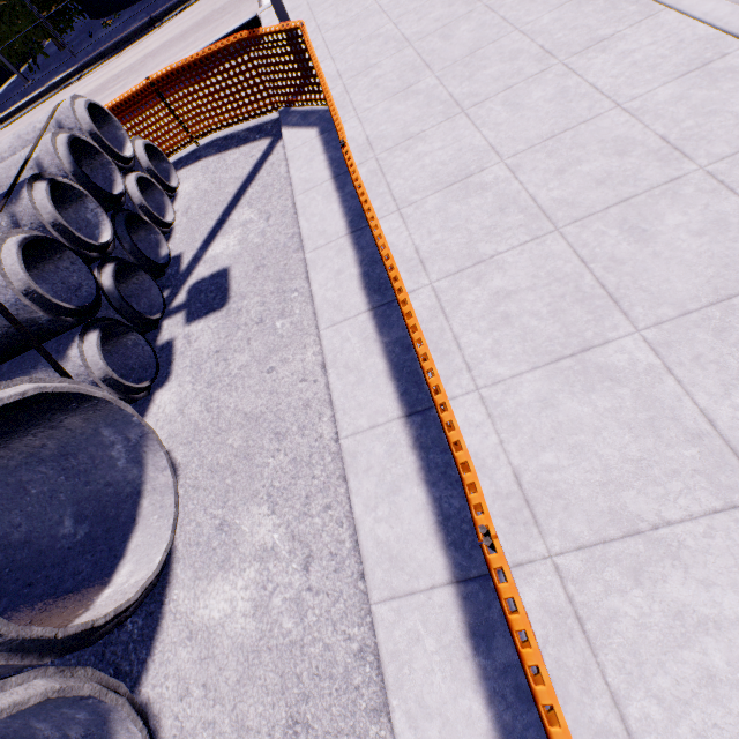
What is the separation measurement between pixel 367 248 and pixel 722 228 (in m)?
3.12

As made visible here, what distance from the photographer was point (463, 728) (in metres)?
2.12

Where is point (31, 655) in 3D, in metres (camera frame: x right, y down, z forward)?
(-2.13, 1.80, 2.33)

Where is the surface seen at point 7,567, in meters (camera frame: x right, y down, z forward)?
(-3.97, 2.17, 4.05)

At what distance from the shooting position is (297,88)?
6262 mm

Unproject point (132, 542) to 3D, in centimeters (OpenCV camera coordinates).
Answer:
(-231, 168, 360)

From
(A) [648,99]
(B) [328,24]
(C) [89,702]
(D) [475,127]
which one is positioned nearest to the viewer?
(C) [89,702]

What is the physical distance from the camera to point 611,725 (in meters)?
1.93

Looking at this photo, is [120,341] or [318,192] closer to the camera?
[120,341]

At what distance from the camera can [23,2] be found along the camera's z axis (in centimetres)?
1708

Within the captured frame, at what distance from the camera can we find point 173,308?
5.30 m

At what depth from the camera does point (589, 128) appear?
3900 millimetres

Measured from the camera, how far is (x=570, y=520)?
240 centimetres

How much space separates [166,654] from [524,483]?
3.21m

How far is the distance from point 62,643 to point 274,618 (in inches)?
54.2

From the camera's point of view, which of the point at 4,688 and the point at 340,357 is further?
the point at 340,357

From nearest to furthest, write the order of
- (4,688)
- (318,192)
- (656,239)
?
1. (4,688)
2. (656,239)
3. (318,192)

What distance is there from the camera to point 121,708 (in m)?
2.58

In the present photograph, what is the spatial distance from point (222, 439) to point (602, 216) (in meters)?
4.27

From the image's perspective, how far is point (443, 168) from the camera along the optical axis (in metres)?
4.43

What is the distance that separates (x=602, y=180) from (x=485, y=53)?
10.6 ft

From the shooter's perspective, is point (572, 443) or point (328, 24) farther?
point (328, 24)

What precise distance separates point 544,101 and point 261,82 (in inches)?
194
